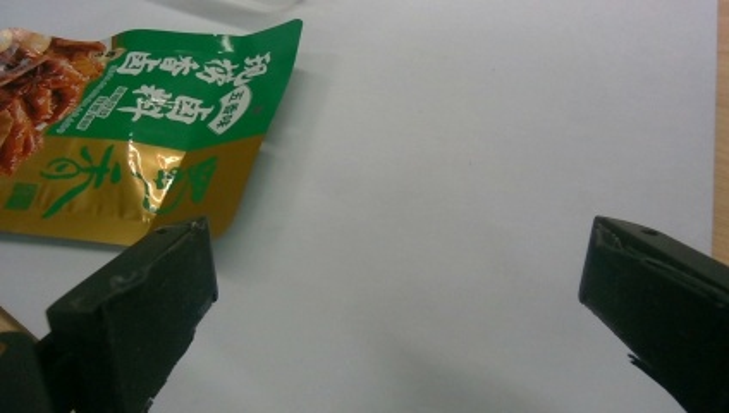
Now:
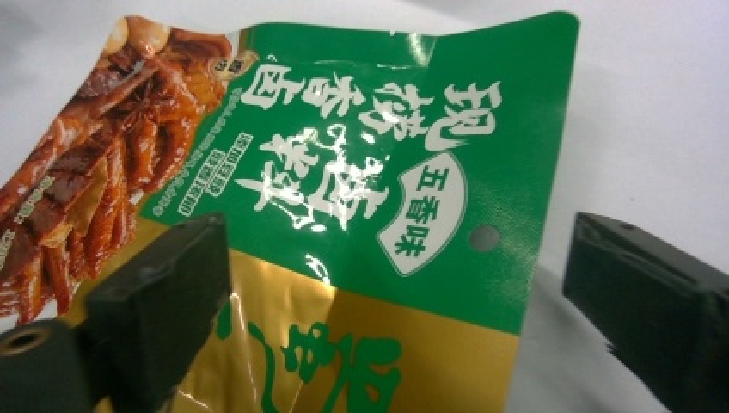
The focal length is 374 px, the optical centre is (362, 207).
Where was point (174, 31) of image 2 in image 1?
[55, 40]
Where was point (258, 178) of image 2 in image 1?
[133, 106]
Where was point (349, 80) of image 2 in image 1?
[189, 58]
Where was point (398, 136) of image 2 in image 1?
[219, 83]
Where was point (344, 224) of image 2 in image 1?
[189, 124]
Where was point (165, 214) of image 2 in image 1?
[67, 130]
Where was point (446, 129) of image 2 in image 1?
[244, 76]
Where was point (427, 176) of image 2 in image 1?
[233, 96]
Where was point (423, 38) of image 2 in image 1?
[231, 37]
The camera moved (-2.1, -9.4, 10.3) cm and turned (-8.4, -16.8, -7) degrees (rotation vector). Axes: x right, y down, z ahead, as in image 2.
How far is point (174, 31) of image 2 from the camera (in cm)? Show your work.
Match in image 1: (55, 40)
Lens distortion: small
Corrected for the turn = (55, 40) rotated by (8.4, 16.8, 7) degrees = (213, -24)
Shift in y = -24 - 31 = -55 px
Pixels from centre = -24 - 207 = -231 px
Depth = (focal length × move down - pixels from centre × move ahead) / shift = (374 × (-9.4) - (-231) × 10.3) / (-55) = (-3515.6 - (-2379.3)) / (-55) = -1136.3 / (-55) = 20.7 cm
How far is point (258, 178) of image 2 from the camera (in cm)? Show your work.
Match in image 1: (133, 106)
Lens distortion: small
Corrected for the turn = (133, 106) rotated by (8.4, 16.8, 7) degrees = (272, 41)
Shift in y = 41 - 178 = -137 px
Pixels from centre = 41 - 207 = -166 px
Depth = (focal length × move down - pixels from centre × move ahead) / shift = (374 × (-9.4) - (-166) × 10.3) / (-137) = (-3515.6 - (-1709.8)) / (-137) = -1805.8 / (-137) = 13.2 cm
